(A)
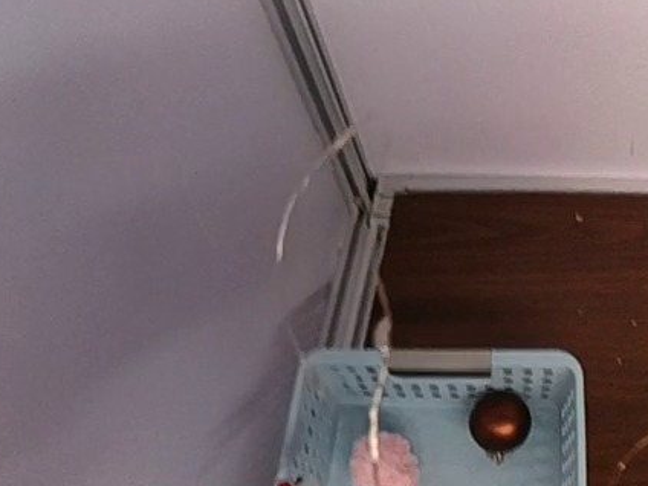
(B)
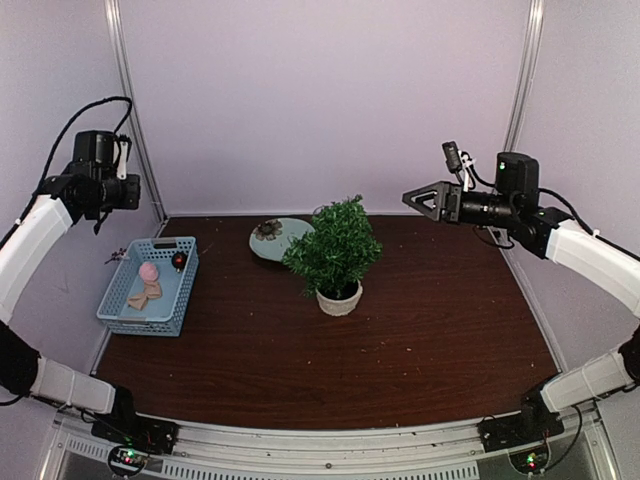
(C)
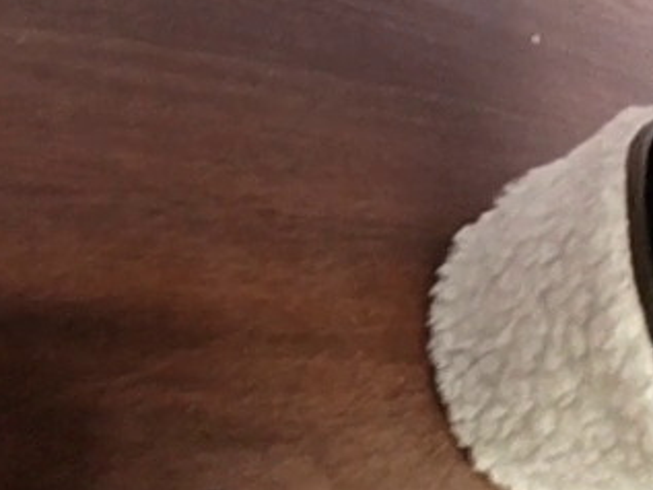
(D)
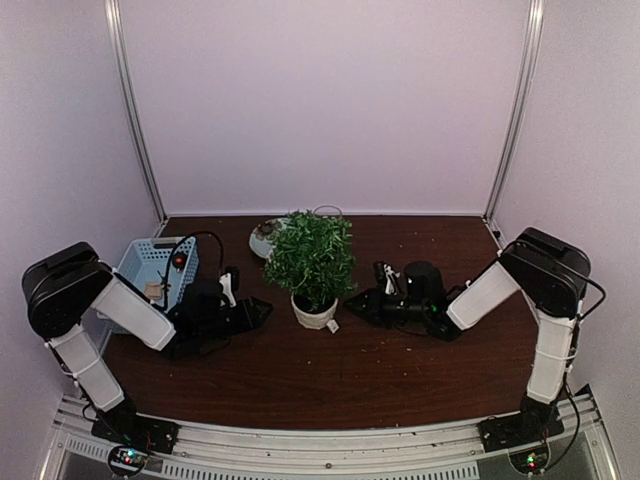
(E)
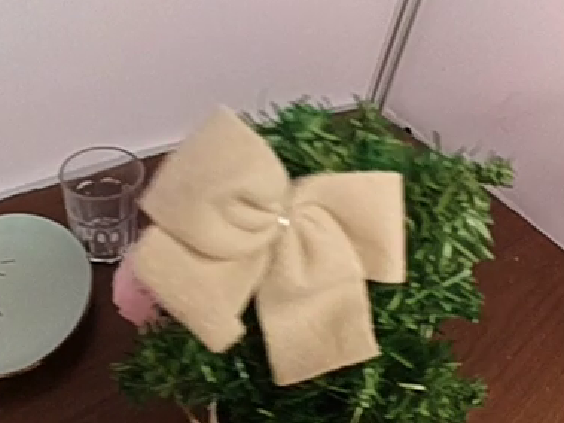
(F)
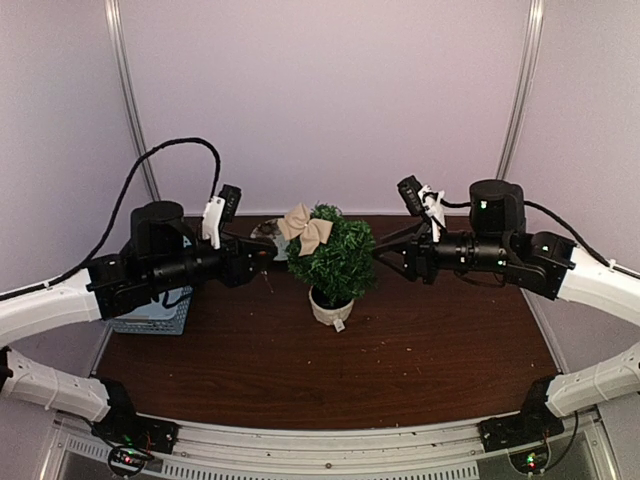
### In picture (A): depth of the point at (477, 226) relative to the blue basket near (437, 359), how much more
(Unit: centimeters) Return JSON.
{"estimate_cm": 15.4}

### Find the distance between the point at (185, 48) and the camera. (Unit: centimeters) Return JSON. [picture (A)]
{"estimate_cm": 32.4}

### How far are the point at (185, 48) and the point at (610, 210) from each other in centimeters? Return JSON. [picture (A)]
{"estimate_cm": 42.4}

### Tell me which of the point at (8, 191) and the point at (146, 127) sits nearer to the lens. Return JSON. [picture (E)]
{"estimate": "point at (8, 191)"}

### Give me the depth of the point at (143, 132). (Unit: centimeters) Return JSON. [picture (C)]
{"estimate_cm": 14.5}

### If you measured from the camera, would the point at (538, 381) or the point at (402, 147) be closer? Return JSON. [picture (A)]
{"estimate": "point at (538, 381)"}

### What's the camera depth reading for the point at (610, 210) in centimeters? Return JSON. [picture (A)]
{"estimate_cm": 46.8}

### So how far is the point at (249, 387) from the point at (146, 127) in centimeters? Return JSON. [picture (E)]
{"estimate_cm": 53.0}

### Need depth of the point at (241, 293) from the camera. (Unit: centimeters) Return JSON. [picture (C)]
{"estimate_cm": 14.9}

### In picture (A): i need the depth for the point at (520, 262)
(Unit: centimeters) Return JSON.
{"estimate_cm": 47.0}

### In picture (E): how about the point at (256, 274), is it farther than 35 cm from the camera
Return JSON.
{"estimate": false}

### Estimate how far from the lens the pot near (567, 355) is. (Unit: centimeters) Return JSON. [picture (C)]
{"estimate_cm": 13.8}

